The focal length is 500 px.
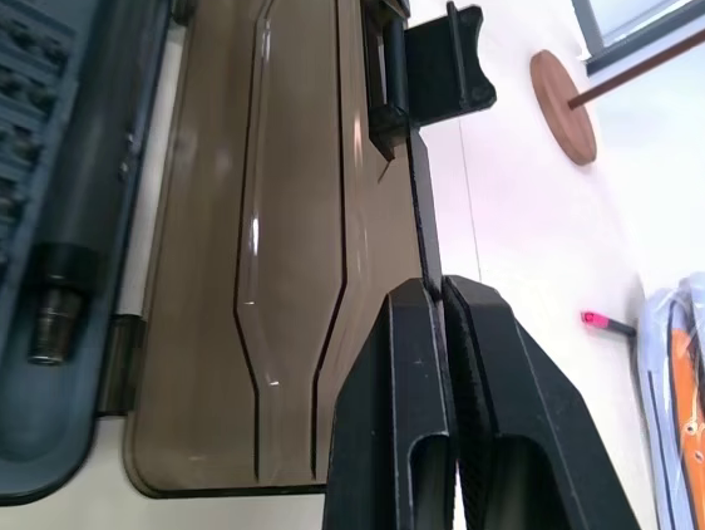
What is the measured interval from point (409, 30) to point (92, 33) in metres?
0.10

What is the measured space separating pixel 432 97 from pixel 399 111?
0.01 meters

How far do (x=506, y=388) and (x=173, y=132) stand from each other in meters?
0.15

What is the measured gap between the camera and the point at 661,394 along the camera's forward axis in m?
0.41

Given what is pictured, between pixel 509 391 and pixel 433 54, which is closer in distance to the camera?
pixel 509 391

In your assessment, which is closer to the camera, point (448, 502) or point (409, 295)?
point (448, 502)

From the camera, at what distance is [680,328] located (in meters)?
0.43

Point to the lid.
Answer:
(282, 217)

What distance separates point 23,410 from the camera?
0.12 meters

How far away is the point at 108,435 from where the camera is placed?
0.435 feet

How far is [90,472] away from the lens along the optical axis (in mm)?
132

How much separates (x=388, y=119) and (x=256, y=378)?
76 millimetres

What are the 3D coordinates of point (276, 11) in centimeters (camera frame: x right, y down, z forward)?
(-2.5, -8.4, 16.4)

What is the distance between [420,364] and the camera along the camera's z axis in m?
0.07

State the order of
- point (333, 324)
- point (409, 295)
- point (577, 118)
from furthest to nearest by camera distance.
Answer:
point (577, 118), point (333, 324), point (409, 295)

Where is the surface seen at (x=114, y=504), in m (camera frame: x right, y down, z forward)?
(-0.064, 0.065, 0.133)

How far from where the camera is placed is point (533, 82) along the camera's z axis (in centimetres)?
54.0

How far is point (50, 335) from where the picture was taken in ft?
0.43
